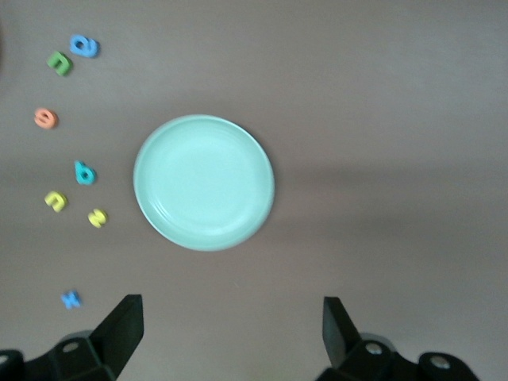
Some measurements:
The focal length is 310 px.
Operator: to point at the green plate @ column 204, row 182 how must the gripper move in left right and up down
Robot: Correction is 6.4 centimetres left and 3.8 centimetres up.
